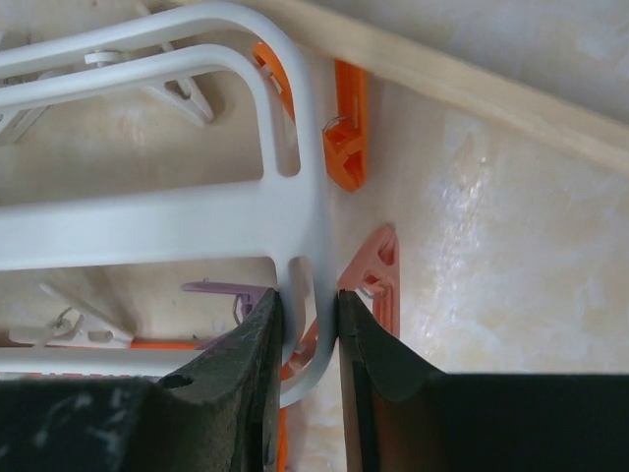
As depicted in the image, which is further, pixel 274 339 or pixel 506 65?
pixel 506 65

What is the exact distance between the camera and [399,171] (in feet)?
0.619

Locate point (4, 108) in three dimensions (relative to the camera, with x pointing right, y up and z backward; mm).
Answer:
(-130, 54, -181)

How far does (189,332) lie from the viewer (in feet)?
0.764

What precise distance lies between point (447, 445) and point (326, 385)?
0.208 metres

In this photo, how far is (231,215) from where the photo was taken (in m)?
0.143

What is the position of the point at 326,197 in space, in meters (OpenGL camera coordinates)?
(0.004, 0.013, -0.138)

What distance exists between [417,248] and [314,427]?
120mm

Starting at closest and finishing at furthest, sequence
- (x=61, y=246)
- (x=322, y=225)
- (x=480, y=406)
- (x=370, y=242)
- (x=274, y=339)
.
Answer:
(x=480, y=406)
(x=274, y=339)
(x=322, y=225)
(x=61, y=246)
(x=370, y=242)

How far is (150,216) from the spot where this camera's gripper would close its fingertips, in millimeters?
65

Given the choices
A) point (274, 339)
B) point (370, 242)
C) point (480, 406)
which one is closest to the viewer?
point (480, 406)

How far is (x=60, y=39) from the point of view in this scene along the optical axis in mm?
169

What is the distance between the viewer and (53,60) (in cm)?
17.3

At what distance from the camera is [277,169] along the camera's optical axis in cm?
13.7

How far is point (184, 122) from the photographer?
19.8 centimetres

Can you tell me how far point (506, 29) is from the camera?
165 mm

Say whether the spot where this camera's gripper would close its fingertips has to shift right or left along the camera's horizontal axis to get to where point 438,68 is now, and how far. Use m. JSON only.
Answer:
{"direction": "right", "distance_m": 0.041}

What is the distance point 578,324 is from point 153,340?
219 mm

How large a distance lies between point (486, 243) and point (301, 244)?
9.9cm

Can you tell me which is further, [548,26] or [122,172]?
[122,172]

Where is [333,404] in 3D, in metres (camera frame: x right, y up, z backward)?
(0.011, -0.092, -0.231)

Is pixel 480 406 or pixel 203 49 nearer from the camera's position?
pixel 480 406

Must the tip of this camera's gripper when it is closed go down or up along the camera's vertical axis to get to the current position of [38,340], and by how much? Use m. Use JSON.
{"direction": "down", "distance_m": 0.038}

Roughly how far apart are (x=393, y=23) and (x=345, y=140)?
51 mm

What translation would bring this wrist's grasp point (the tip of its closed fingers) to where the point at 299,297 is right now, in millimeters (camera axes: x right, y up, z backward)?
(-6, 1, 9)

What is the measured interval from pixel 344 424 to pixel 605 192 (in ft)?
0.539

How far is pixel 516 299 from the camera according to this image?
0.647ft
